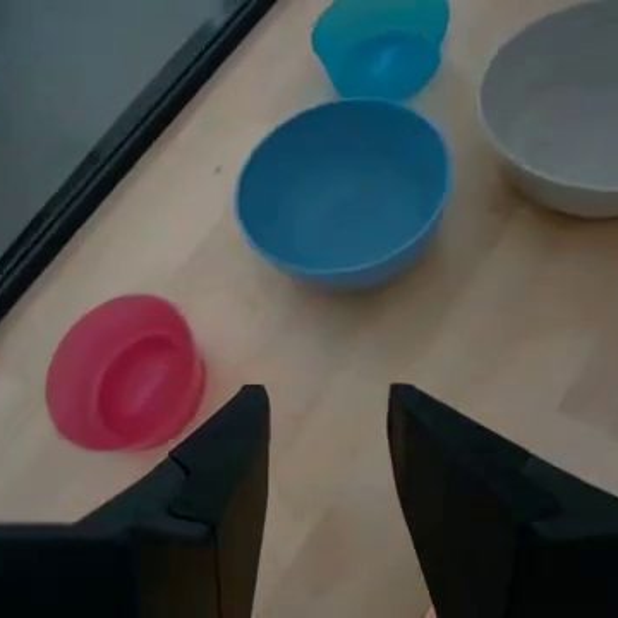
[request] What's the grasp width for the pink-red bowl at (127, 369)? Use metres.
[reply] roughly 0.113 metres
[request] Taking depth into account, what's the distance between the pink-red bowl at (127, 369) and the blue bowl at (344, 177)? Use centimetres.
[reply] Around 22.4 centimetres.
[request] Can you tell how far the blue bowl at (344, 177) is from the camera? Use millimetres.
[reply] Roughly 423 millimetres from the viewpoint.
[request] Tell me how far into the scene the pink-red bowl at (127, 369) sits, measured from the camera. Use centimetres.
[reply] Close to 43.7 centimetres.
